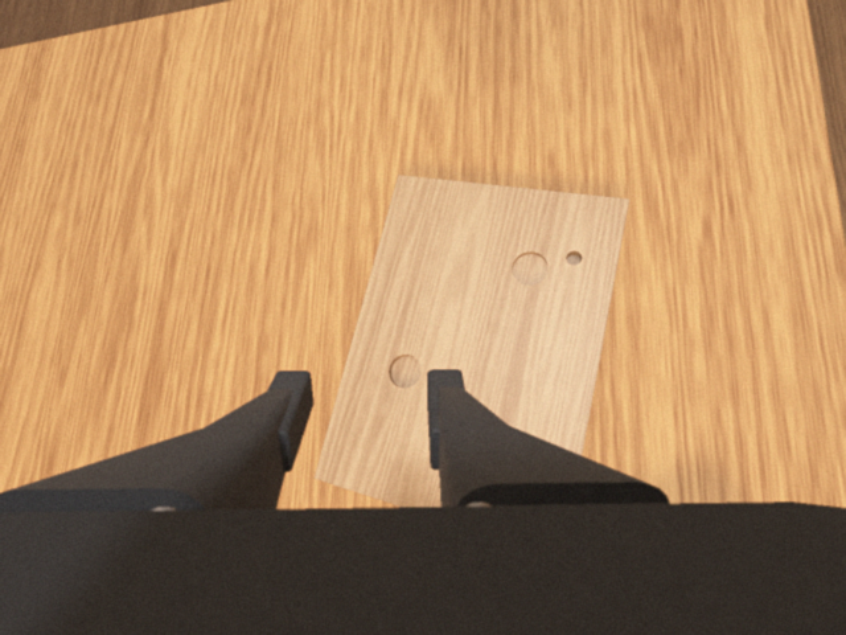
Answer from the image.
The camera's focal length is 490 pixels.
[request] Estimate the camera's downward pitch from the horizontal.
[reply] 70 degrees.
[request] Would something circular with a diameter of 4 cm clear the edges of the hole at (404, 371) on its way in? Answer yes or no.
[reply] No.
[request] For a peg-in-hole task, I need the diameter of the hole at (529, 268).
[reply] 2 cm.
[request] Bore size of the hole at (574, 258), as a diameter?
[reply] 1 cm.
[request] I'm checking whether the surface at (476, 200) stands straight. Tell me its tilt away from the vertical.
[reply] 90 degrees.
